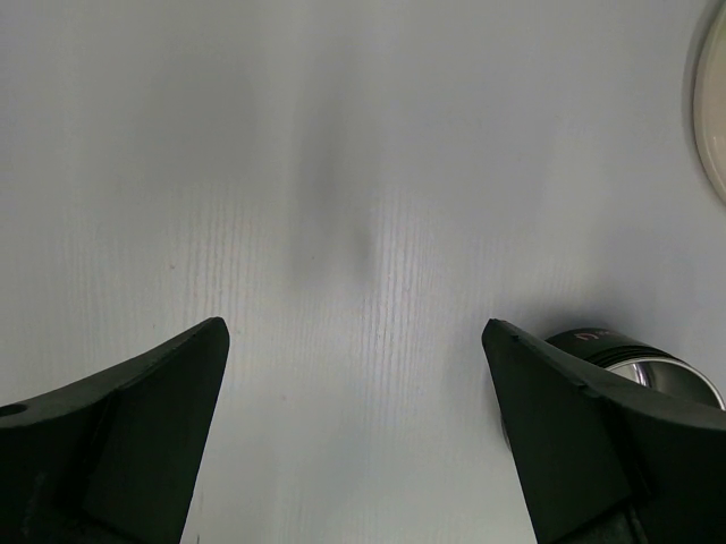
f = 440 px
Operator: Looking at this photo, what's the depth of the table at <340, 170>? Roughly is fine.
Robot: 11 inches
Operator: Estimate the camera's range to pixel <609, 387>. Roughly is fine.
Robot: 3 inches
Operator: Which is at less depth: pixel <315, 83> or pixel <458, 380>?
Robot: pixel <315, 83>
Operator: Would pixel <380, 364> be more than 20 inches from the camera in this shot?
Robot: no
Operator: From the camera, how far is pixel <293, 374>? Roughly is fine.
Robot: 11 inches
